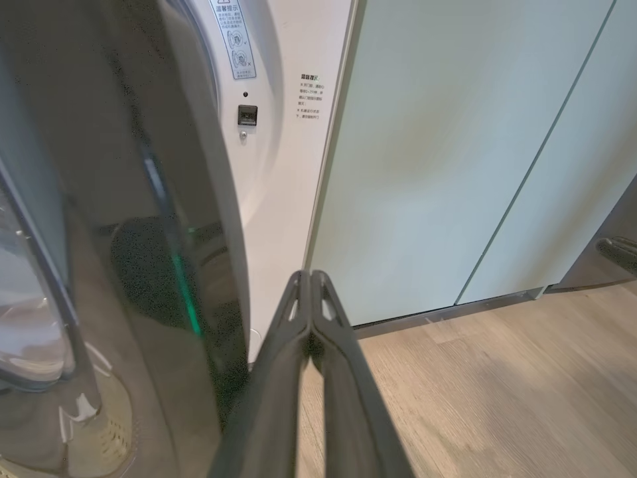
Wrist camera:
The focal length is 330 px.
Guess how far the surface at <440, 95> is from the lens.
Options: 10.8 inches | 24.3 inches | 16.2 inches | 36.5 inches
16.2 inches
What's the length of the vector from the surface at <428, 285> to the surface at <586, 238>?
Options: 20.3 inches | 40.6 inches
20.3 inches
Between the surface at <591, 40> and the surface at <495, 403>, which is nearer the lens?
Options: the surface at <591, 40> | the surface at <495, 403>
the surface at <591, 40>
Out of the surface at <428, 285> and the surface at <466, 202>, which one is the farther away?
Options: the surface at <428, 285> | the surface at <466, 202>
the surface at <428, 285>
